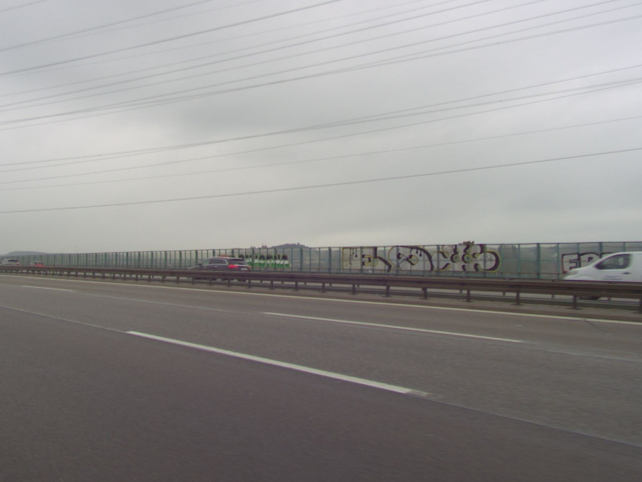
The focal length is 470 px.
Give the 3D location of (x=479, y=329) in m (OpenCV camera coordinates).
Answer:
(3.18, 1.73, 9.68)

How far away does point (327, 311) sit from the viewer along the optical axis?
42.8ft

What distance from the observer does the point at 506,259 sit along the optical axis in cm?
3282

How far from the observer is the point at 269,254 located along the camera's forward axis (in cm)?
4720

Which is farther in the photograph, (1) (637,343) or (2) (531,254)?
(2) (531,254)

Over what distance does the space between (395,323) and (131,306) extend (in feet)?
28.5

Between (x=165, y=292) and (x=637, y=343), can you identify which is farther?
(x=165, y=292)

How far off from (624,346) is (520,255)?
25.7 meters

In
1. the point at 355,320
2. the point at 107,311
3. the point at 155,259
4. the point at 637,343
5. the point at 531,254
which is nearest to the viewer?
the point at 637,343

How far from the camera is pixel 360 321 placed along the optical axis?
1095 centimetres

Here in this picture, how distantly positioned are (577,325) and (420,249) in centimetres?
2681

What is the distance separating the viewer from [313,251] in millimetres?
43521

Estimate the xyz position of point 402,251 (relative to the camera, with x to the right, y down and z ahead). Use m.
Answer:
(6.42, 0.78, 37.61)

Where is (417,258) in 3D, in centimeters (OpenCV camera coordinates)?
(740, 133, 3698)

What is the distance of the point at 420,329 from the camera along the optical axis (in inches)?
380

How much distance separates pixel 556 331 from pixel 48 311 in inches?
517

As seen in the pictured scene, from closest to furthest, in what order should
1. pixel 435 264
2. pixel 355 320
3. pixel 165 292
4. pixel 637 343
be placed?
1. pixel 637 343
2. pixel 355 320
3. pixel 165 292
4. pixel 435 264

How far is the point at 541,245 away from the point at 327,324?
995 inches

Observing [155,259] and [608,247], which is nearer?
[608,247]

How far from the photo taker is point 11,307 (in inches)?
565

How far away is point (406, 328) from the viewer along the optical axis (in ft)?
32.2

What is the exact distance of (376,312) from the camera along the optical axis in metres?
12.6

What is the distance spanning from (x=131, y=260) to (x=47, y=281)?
34600 mm
